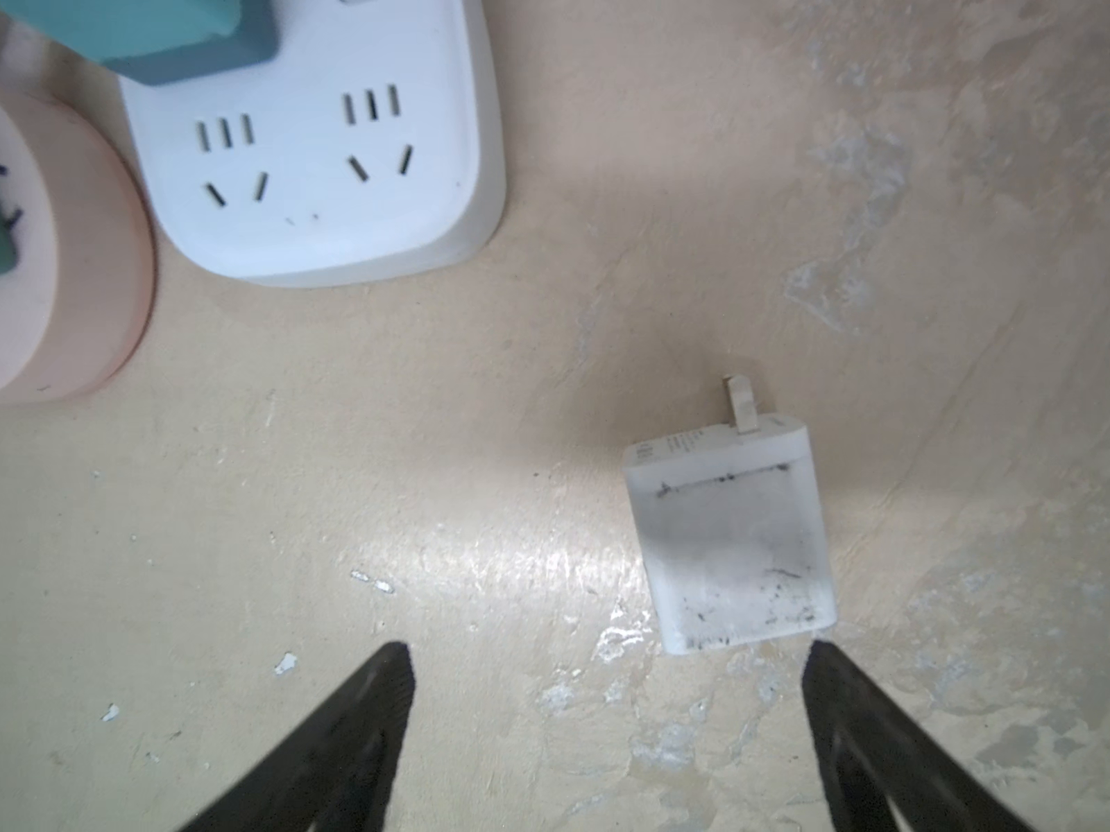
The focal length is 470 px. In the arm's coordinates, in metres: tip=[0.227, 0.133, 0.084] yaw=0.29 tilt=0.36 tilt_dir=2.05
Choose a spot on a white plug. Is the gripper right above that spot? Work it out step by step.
White plug: pixel (732, 532)
Going straight down, the gripper lands at: (619, 537)
Offset right in the image ≈ 0.033 m
Offset up in the image ≈ 0.014 m
Image right, in the arm's axes = (cos(yaw), sin(yaw)) = (cos(0.29), sin(0.29)) = (0.958, 0.286)
Image up, in the arm's axes = (-sin(yaw), cos(yaw)) = (-0.286, 0.958)
Move = offset right * image right + offset up * image up = 0.033 * (0.958, 0.286) + 0.014 * (-0.286, 0.958) = (0.028, 0.023) m
Target = tip + move = (0.227, 0.133) + (0.028, 0.023) = (0.255, 0.156) m
Length of the move = sqrt(0.028^2 + 0.023^2) = 0.036 m
Lined up (within 0.02 m)? 0.036 >= 0.02, so no
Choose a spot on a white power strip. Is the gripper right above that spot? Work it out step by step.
White power strip: pixel (313, 237)
Going straight down, the gripper lands at: (619, 537)
Offset right in the image ≈ -0.082 m
Offset up in the image ≈ 0.091 m
Image right, in the arm's axes = (cos(yaw), sin(yaw)) = (cos(0.29), sin(0.29)) = (0.958, 0.286)
Image up, in the arm's axes = (-sin(yaw), cos(yaw)) = (-0.286, 0.958)
Move = offset right * image right + offset up * image up = -0.082 * (0.958, 0.286) + 0.091 * (-0.286, 0.958) = (-0.105, 0.064) m
Target = tip + move = (0.227, 0.133) + (-0.105, 0.064) = (0.122, 0.197) m
Length of the move = sqrt((-0.105)^2 + 0.064^2) = 0.123 m
Lined up (within 0.02 m)? 0.123 >= 0.02, so no
